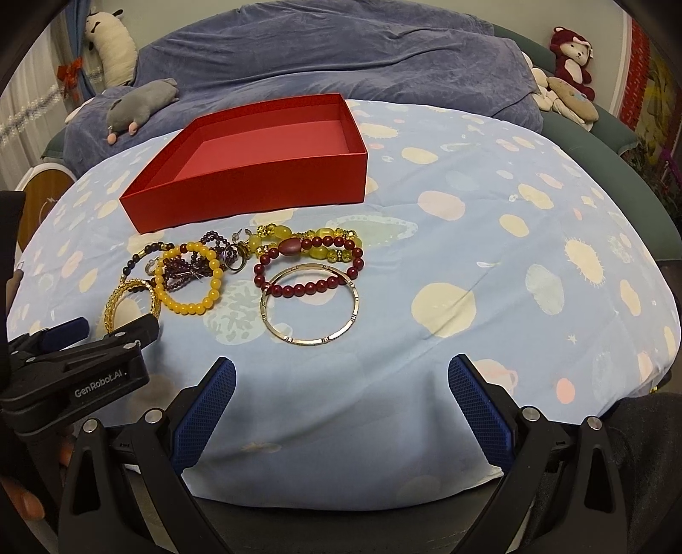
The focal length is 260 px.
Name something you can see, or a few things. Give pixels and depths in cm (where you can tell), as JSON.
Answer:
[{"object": "empty red box", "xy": [264, 165], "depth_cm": 18.7}, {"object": "red bead bracelet", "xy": [307, 290]}, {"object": "gold cuff", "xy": [112, 303]}, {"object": "yellow bead bracelet", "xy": [186, 308]}, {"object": "thin gold bangle", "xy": [308, 339]}]

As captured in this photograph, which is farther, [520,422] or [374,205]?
[374,205]

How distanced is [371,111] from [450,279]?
380 millimetres

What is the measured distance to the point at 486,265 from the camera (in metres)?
0.185

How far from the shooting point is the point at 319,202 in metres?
0.223

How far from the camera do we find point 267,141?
1.064ft

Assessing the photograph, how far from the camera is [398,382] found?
0.136 m

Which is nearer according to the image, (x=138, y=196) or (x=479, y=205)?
(x=138, y=196)

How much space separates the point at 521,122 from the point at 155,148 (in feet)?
4.198

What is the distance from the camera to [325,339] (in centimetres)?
15.3

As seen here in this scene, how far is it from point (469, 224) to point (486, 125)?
37.0cm

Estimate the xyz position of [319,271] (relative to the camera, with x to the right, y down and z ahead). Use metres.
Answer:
(-0.017, -0.011, 0.185)

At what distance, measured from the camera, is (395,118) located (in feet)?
1.251

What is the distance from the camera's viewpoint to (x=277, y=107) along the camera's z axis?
334 mm

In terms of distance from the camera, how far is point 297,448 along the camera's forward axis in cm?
11.7

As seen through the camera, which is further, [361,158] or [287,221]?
[287,221]

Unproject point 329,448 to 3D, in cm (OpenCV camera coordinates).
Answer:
(-0.7, 8.3, 11.7)

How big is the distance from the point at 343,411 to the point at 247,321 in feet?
0.271
